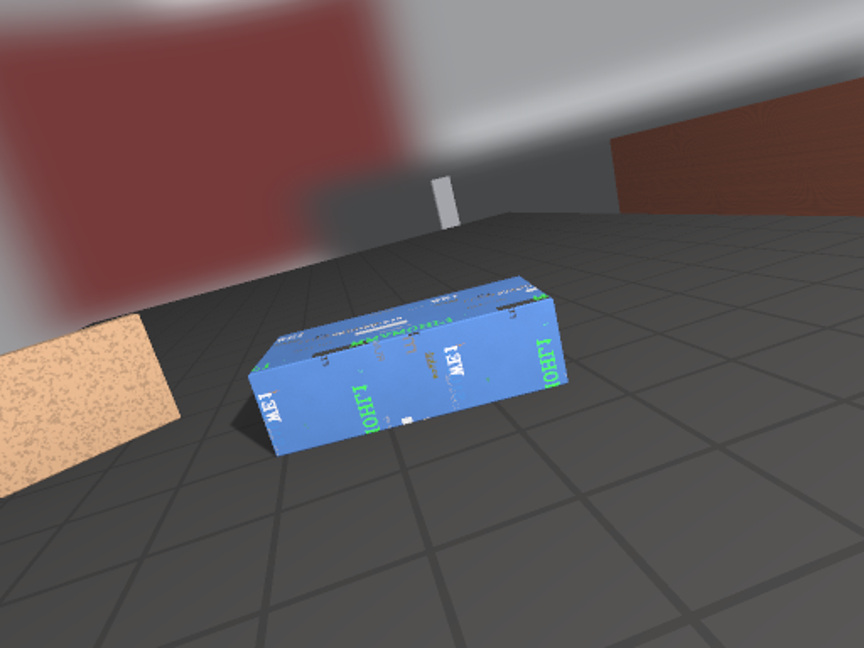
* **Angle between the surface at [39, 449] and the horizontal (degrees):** 90
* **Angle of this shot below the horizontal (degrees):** 15
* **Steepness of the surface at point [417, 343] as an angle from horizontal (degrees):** 89
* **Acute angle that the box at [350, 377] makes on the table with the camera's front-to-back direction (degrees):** 90
